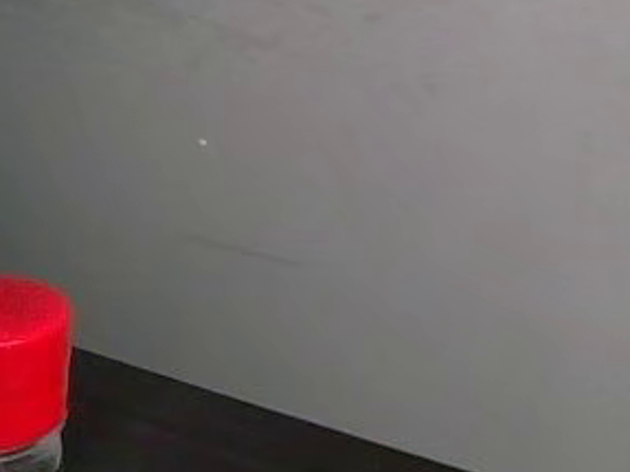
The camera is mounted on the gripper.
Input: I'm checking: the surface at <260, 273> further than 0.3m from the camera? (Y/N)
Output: Y
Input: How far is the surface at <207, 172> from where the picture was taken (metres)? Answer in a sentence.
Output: The surface at <207, 172> sits 0.784m from the camera.
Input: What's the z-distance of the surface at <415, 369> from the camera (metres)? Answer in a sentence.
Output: The camera is separated from the surface at <415, 369> by 0.773m.
